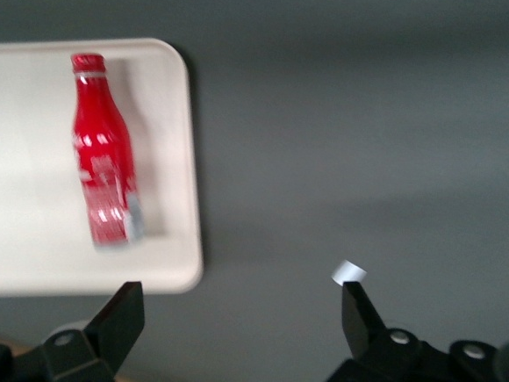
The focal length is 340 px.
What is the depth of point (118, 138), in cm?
32.0
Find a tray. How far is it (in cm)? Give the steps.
Position in the image: (182, 136)
Edges: (84, 41), (89, 294)
Size in the image = √((89 - 84)² + (294 - 41)²) = 253 px
Real size ≈ 28.4 cm
Depth = focal length · real size / size in the image = 340 · 28.4 / 253 = 38.2 cm
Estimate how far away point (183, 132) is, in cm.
35.8
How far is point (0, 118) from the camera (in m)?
0.36
